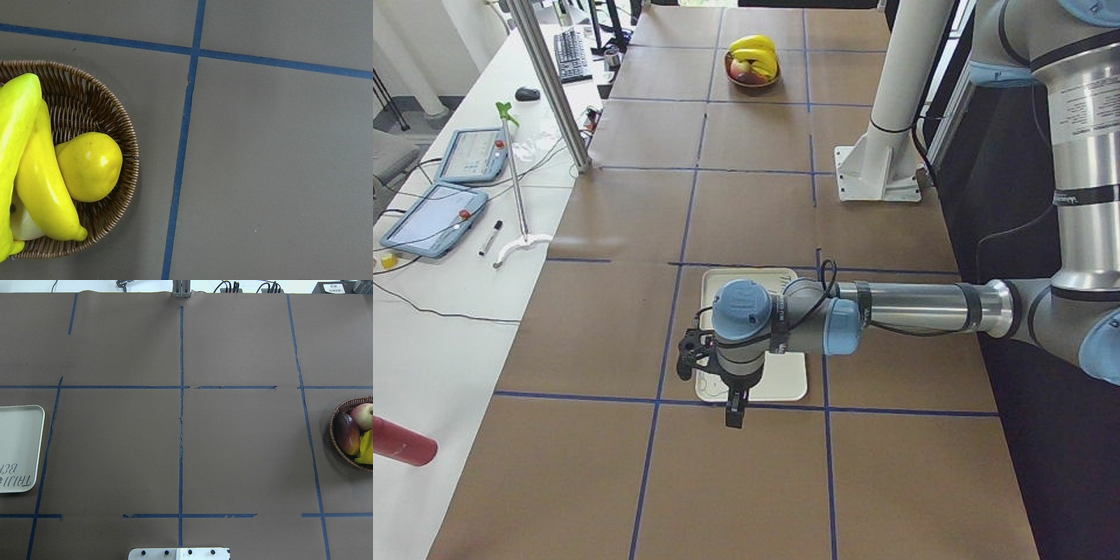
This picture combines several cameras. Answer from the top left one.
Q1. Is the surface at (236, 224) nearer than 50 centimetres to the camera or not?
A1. yes

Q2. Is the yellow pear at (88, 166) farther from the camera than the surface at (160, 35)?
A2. no

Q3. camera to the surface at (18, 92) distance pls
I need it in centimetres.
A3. The depth is 25.5 centimetres.

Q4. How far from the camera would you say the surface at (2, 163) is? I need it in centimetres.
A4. Its depth is about 23.4 centimetres.

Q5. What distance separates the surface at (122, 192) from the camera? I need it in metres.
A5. It's about 0.324 metres away.

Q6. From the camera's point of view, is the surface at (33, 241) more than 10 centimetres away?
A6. yes

